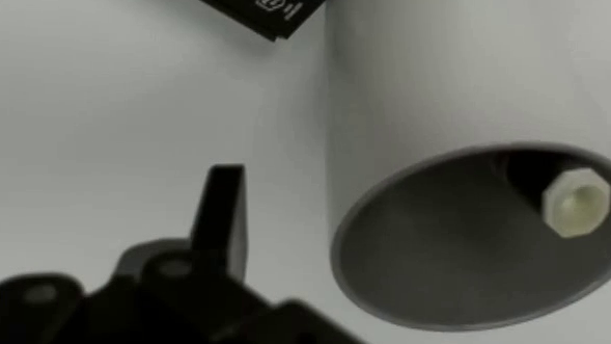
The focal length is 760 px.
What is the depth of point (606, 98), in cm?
34.9
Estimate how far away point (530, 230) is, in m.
0.23
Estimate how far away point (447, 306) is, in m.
0.23
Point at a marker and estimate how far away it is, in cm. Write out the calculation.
Position in the image: (578, 202)
Edges: (533, 209), (581, 161)
Size in pixels = sqrt((581 - 533)**2 + (209 - 161)**2) = 68 px
Physical size ~ 1.5 cm
Depth = focal length * physical size / size in pixels = 760 * 1.5 / 68 = 16.8 cm
